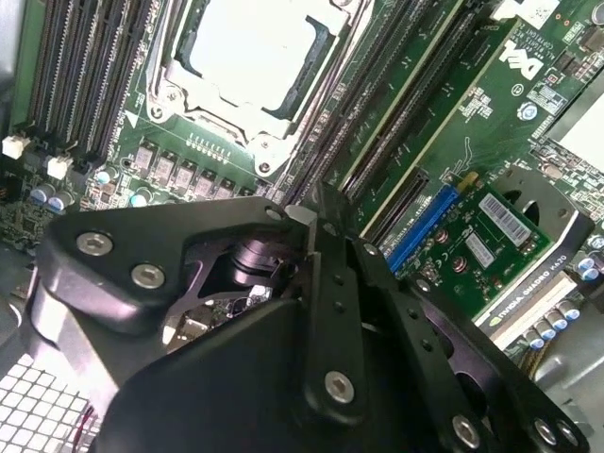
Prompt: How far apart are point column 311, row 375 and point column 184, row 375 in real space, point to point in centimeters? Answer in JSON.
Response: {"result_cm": 2}

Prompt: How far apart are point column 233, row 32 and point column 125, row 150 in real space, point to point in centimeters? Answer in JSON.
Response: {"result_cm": 8}

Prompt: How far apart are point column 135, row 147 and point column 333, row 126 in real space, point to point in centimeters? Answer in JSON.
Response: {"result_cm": 10}

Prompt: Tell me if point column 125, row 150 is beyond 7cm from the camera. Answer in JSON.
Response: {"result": true}

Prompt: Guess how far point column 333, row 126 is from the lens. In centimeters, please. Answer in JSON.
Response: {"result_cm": 17}

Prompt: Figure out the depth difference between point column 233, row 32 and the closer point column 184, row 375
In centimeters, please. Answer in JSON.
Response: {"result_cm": 9}

